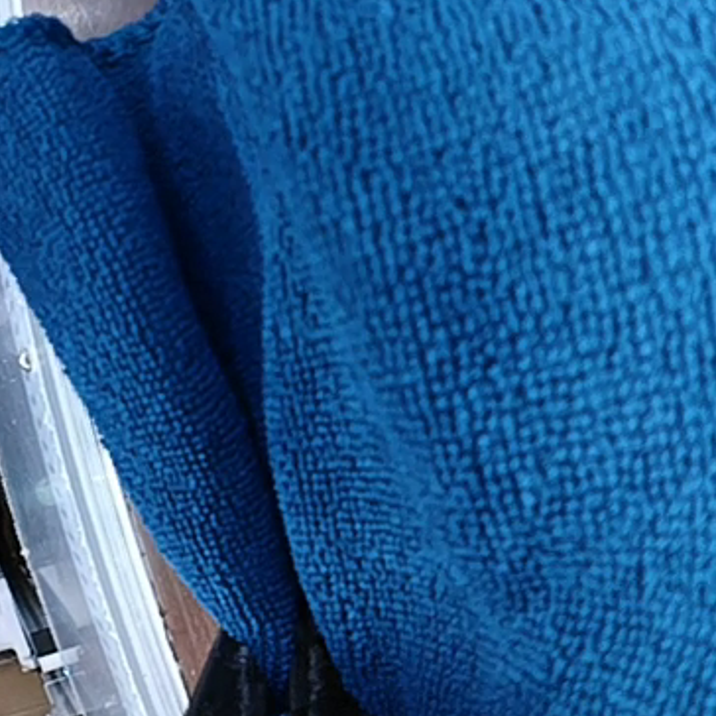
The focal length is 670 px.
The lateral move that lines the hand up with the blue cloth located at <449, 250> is 0.5 in right.
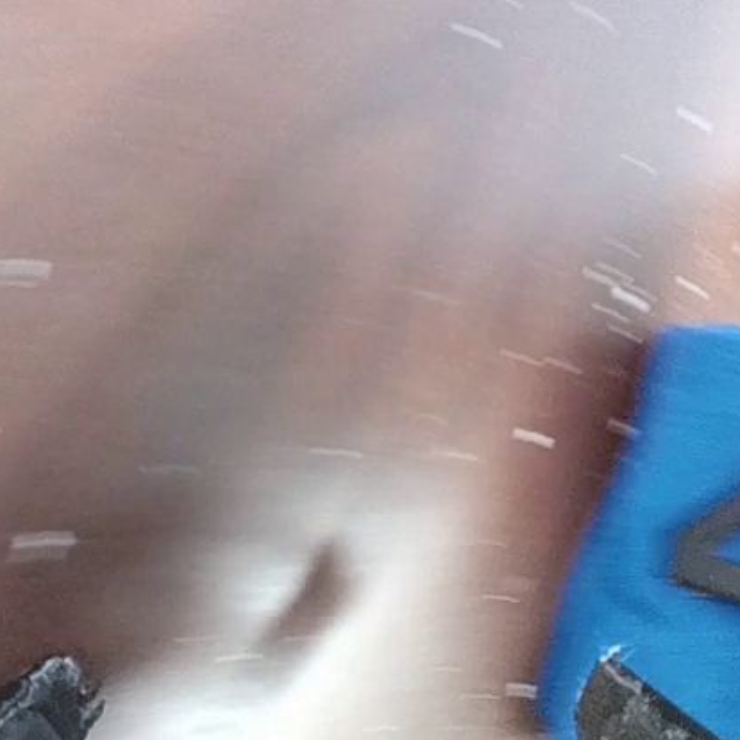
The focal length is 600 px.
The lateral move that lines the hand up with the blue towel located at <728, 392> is 4.7 in right.
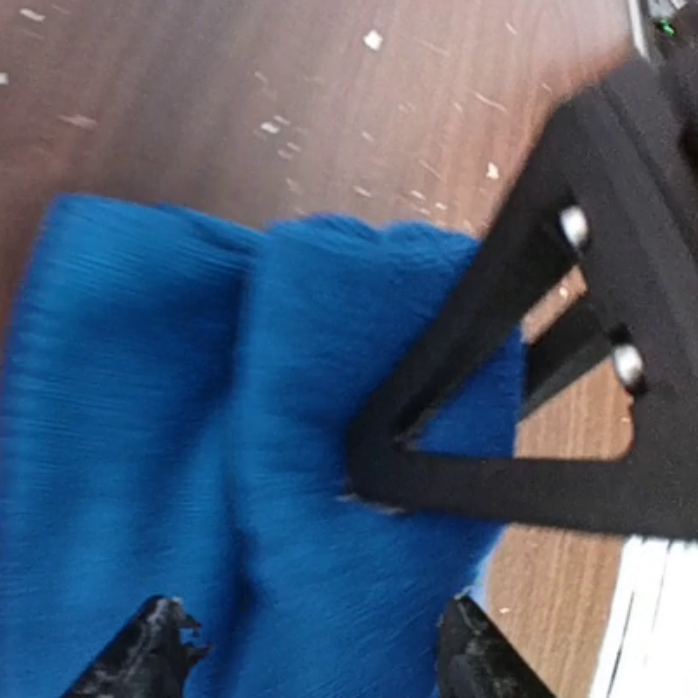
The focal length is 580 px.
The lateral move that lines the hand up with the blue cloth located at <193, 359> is 1.0 in left.
